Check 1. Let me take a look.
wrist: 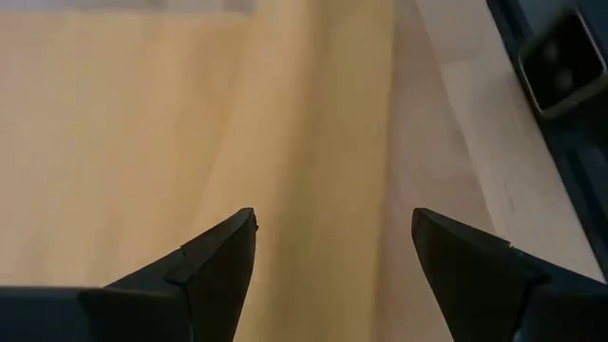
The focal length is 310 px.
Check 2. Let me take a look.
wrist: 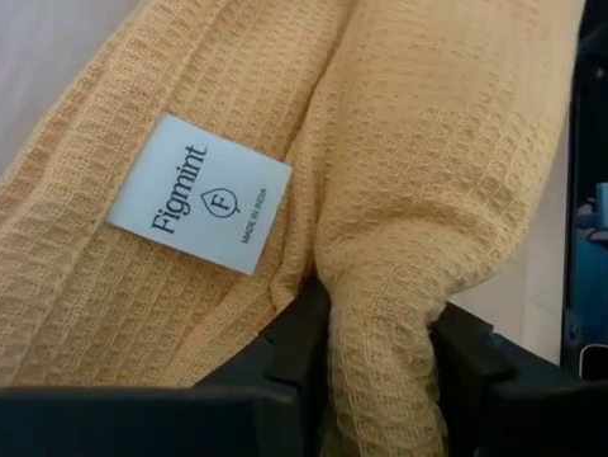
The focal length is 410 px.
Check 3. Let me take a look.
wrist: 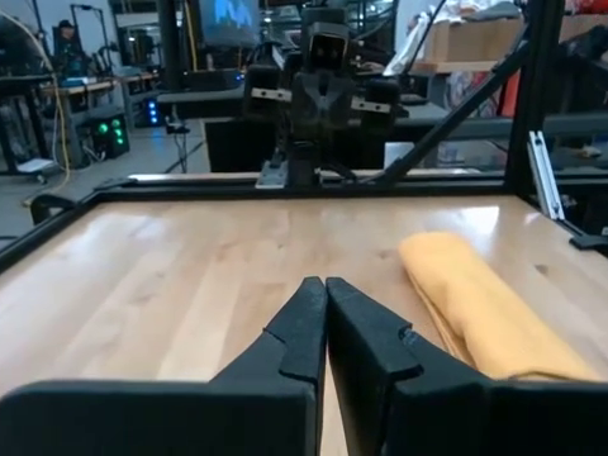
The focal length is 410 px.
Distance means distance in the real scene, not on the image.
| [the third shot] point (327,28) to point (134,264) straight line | 37.1 cm |
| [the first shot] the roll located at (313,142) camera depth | 19.8 cm |
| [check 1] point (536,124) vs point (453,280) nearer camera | Point (453,280) |
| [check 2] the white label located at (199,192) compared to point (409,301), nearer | Point (409,301) |
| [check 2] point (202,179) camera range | 10.1 cm |
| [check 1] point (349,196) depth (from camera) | 18.6 cm |
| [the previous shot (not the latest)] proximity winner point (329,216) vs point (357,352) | Point (357,352) |
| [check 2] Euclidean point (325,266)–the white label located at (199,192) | 3.5 cm |
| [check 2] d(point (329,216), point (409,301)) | 3.0 cm |
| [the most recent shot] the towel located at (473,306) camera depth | 31.7 cm |
